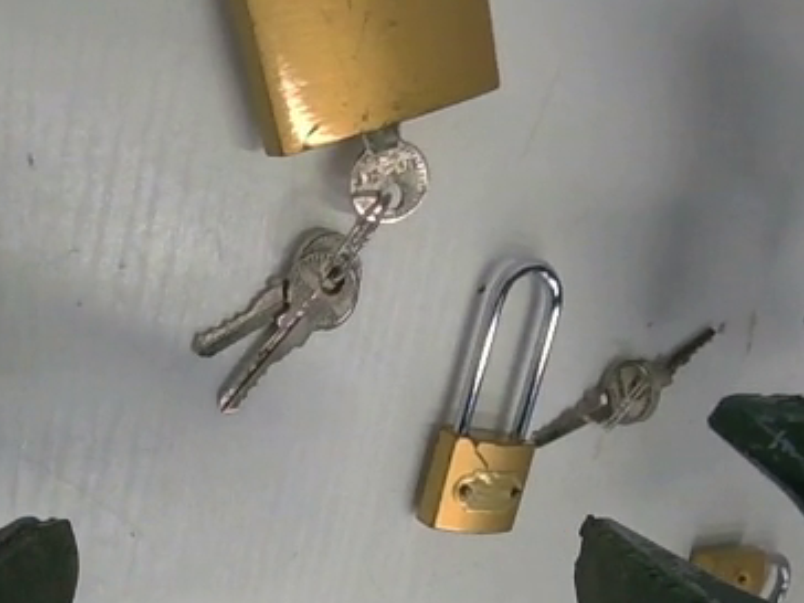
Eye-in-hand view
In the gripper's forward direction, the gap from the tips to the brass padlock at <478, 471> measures 6 centimetres.
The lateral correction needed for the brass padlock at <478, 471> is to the right.
